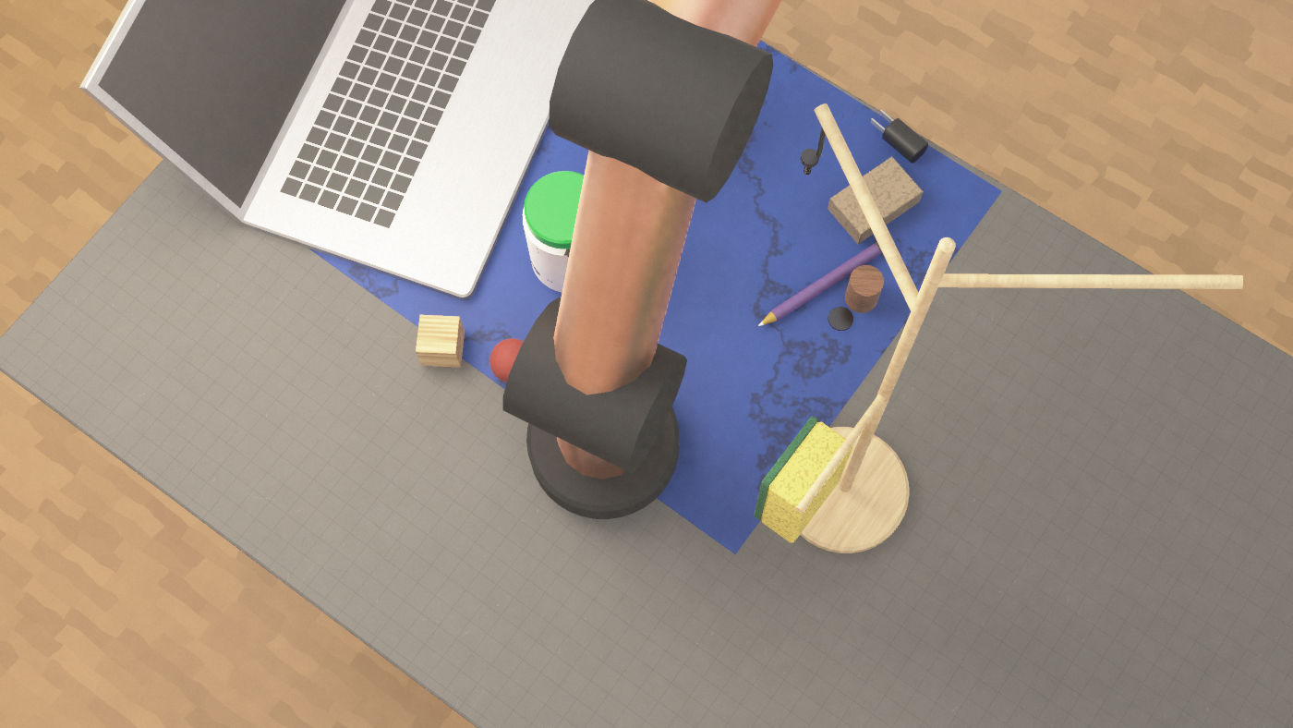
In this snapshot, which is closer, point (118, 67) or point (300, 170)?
point (118, 67)

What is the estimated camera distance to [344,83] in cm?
142.5

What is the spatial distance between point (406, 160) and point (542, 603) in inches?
17.26

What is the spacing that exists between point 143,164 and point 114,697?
33.42 inches

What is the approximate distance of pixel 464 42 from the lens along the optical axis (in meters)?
1.439

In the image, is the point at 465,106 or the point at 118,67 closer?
the point at 118,67

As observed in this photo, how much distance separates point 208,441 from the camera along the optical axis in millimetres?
1319

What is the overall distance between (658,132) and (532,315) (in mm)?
477

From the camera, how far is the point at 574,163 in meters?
1.407

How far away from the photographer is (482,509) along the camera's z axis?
1.294m

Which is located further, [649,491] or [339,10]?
[339,10]

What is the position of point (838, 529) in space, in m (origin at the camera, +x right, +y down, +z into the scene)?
(0.164, 0.141, 1.268)

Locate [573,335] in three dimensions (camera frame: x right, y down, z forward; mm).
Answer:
(-53, -20, 1073)

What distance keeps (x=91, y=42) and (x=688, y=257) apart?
5.041ft

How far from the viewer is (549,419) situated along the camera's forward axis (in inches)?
44.21

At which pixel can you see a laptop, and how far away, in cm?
(346, 117), 141.4 cm

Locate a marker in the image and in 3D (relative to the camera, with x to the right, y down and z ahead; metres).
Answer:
[822, 284], at (0.160, -0.073, 1.349)

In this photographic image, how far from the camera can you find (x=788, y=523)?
1067 millimetres

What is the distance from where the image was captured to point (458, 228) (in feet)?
4.502
